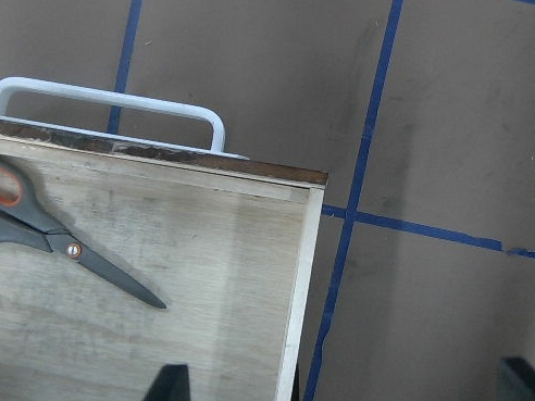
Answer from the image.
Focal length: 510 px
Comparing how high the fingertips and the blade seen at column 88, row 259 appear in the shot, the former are lower.
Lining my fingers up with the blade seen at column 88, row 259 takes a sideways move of 7 inches to the left.
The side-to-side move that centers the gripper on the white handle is 9 inches to the left.
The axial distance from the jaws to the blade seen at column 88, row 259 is 8 inches.
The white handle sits 14 inches from the camera.
